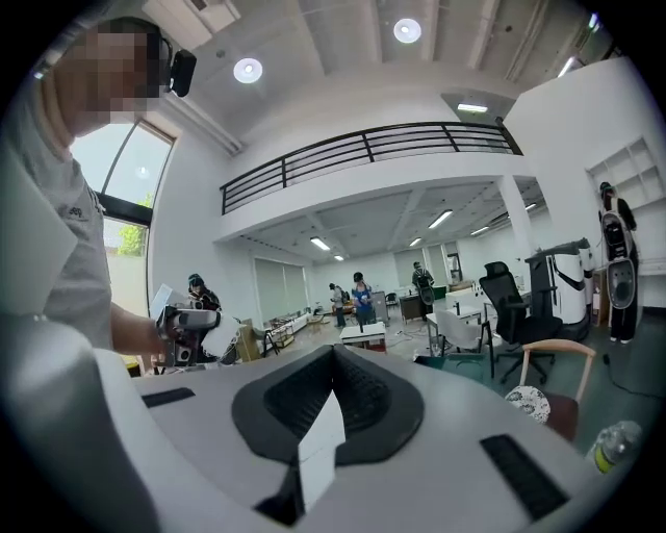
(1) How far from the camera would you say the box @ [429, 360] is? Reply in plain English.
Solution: I'd say 1.7 ft.
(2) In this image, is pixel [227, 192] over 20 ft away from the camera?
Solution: no
